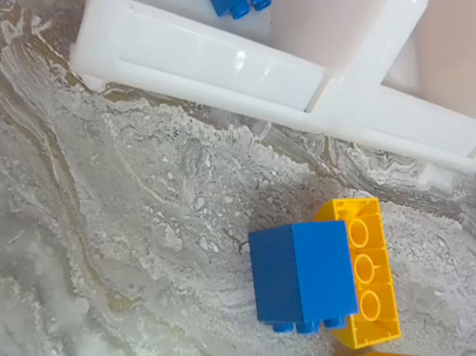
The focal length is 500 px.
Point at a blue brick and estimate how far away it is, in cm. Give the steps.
Location: (305, 287)
Opposite edges: (254, 286), (352, 271)
Size in pixels = √((352 - 254)² + (286 - 271)²) = 99 px
True size ≈ 4.3 cm
Distance from the camera = focal length · true size / size in pixels = 500 · 4.3 / 99 = 21.7 cm
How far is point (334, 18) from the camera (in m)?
0.22
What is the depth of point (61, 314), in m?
0.18
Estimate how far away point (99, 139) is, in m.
0.21
